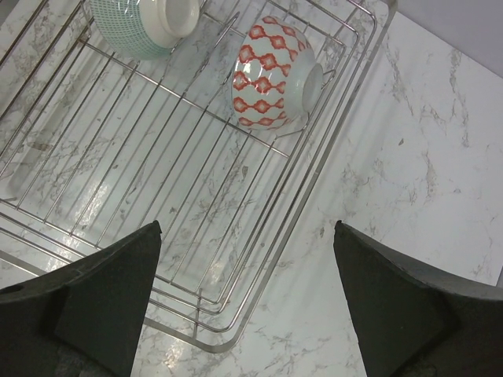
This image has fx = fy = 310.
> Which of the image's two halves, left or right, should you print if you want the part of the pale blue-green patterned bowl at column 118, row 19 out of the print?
right
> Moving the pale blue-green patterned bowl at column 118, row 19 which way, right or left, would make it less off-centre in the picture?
right
